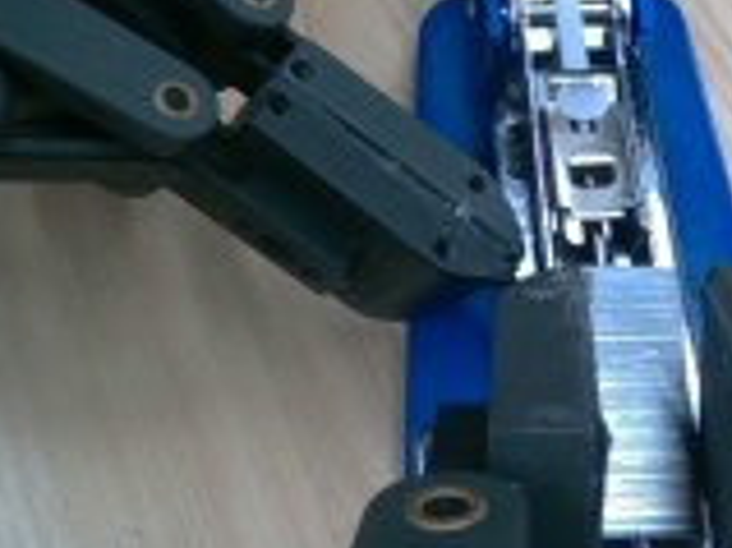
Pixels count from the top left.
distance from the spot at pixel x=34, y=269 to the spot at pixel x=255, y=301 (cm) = 3.7
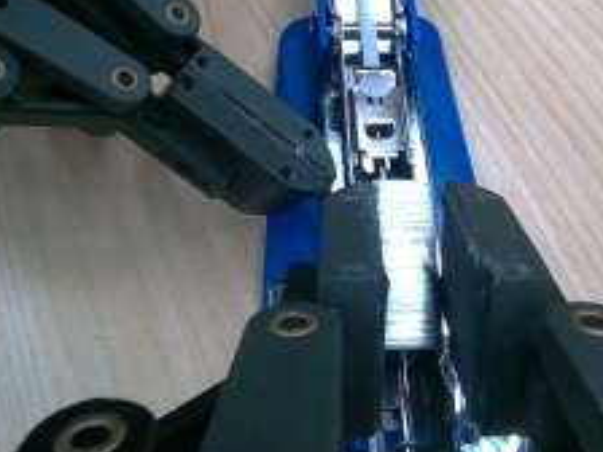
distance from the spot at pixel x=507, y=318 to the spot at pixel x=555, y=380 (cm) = 1.0
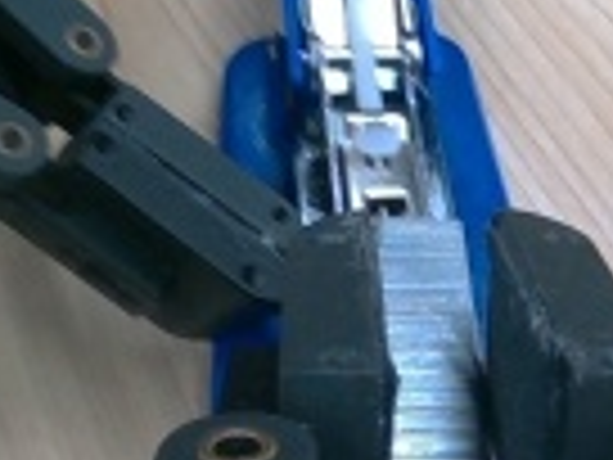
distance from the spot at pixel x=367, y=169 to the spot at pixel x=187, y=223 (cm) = 3.2
